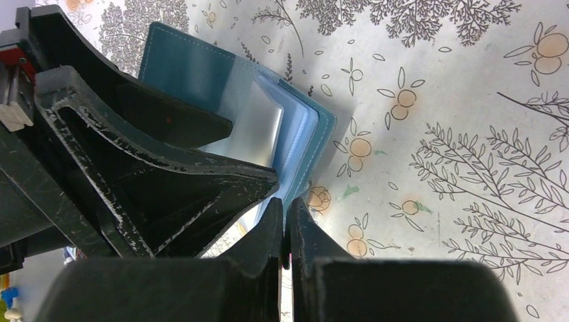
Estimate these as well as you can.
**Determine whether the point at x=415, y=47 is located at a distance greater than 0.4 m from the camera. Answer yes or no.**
no

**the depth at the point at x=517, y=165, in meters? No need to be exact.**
approximately 0.14 m

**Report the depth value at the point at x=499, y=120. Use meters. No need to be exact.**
approximately 0.14 m

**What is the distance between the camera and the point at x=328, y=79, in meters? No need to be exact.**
approximately 0.19 m

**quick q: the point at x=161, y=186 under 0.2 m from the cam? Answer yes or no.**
yes

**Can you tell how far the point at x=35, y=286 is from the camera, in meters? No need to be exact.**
approximately 0.57 m

